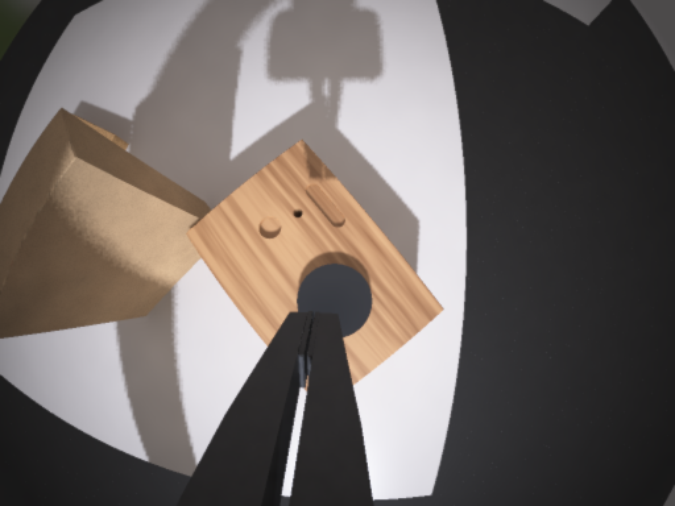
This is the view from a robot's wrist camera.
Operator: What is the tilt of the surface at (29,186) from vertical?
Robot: 90°
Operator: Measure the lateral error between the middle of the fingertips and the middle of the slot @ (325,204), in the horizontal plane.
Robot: 2.9 inches
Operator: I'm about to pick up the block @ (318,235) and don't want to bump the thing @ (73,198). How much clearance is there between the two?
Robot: 0.2 inches
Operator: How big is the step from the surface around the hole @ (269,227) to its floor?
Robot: 0.2 inches
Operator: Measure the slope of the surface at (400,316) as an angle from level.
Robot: 0°
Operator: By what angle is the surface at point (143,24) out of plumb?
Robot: 90°
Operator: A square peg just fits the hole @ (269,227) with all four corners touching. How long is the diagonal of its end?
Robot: 0.7 inches
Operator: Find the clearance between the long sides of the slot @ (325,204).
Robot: 0.4 inches
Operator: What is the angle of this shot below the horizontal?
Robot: 85°
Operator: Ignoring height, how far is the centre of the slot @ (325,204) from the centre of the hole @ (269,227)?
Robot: 1.7 inches
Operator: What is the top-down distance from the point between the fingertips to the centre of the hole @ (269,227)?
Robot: 2.7 inches
